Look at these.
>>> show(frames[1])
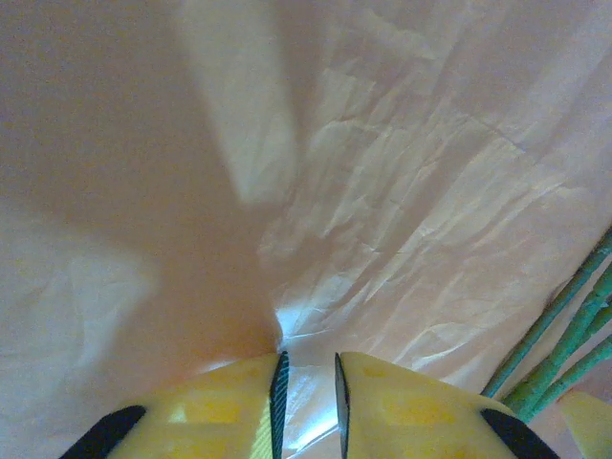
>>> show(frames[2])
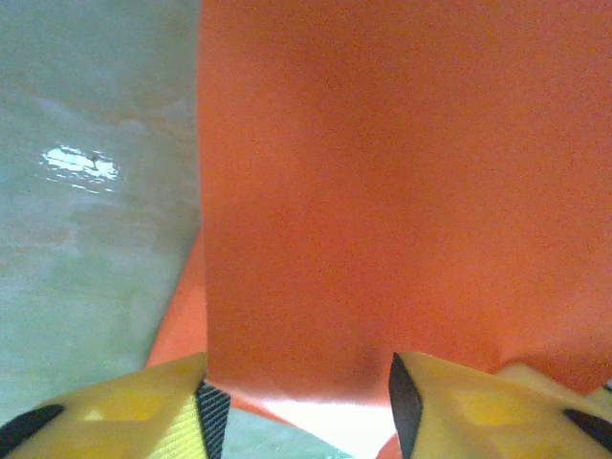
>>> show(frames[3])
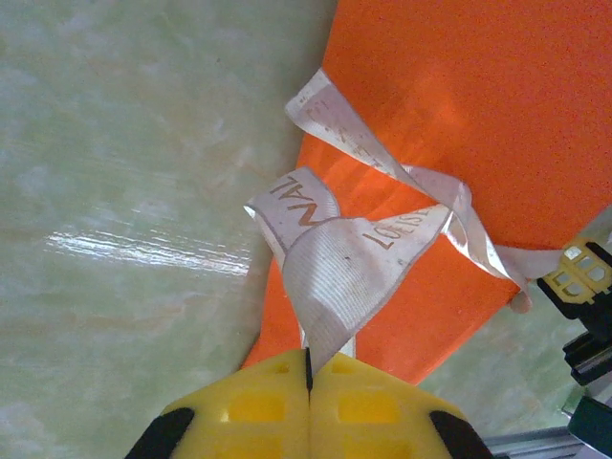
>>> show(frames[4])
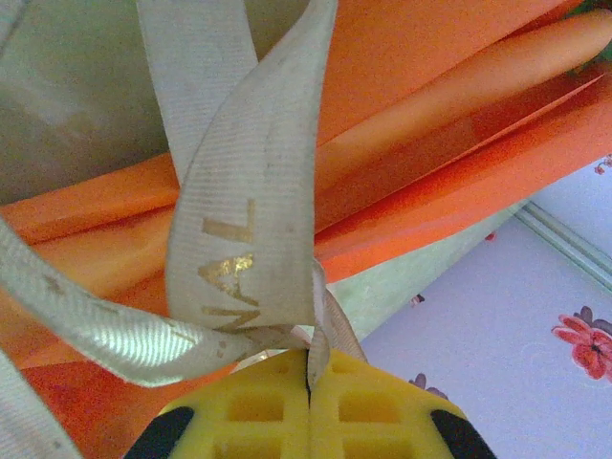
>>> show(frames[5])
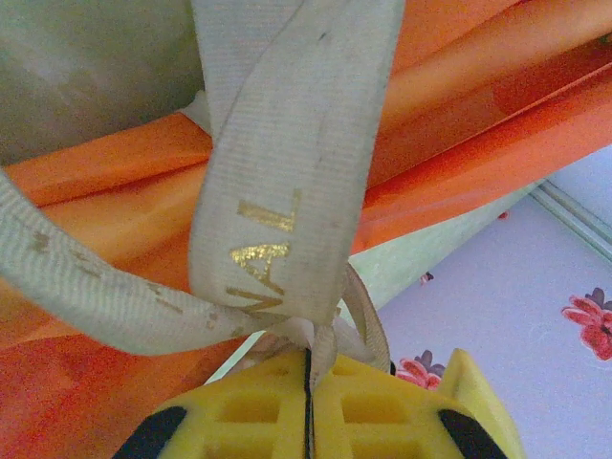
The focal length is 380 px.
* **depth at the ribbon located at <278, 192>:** 6.6cm
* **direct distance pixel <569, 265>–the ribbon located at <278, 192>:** 66.8cm
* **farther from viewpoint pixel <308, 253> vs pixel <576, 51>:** pixel <576, 51>
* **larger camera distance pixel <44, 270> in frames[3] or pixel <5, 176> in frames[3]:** pixel <44, 270> in frames[3]
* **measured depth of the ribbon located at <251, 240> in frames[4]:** 7.3cm
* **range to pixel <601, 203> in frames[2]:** 12.2cm
